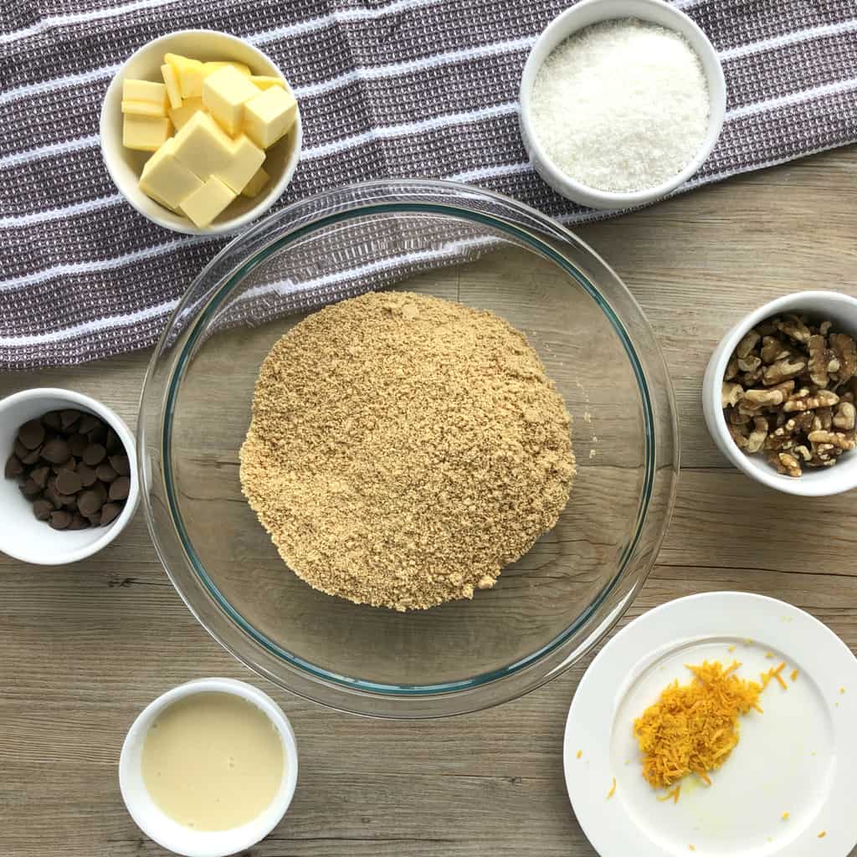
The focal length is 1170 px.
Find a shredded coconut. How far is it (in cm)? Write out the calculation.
Position in the image: (621, 105)
Endpoints: (536, 135), (704, 76)
Apparent size = √((704 - 536)² + (135 - 76)²) = 178 px
True size ≈ 8.6 cm
Depth = focal length · true size / apparent size = 1170 · 8.6 / 178 = 56.5 cm
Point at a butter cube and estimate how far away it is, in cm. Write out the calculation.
Position in the image: (168, 177)
Endpoints: (155, 152), (181, 203)
Apparent size = √((181 - 155)² + (203 - 152)²) = 57 px
True size ≈ 2.6 cm
Depth = focal length · true size / apparent size = 1170 · 2.6 / 57 = 53.4 cm
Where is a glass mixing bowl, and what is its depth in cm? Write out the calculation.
Position in the image: (528, 587)
Endpoints: (275, 215), (541, 682)
Apparent size = √((541 - 275)² + (682 - 215)²) = 537 px
True size ≈ 26.9 cm
Depth = focal length · true size / apparent size = 1170 · 26.9 / 537 = 58.6 cm
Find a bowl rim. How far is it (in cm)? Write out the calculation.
Position in the image: (356, 685)
Endpoints: (395, 715), (413, 183)
Apparent size = √((413 - 395)² + (715 - 183)²) = 532 px
True size ≈ 26.0 cm
Depth = focal length · true size / apparent size = 1170 · 26.0 / 532 = 57.2 cm
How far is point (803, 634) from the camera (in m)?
0.62
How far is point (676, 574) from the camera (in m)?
0.62
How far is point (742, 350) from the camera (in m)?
0.59
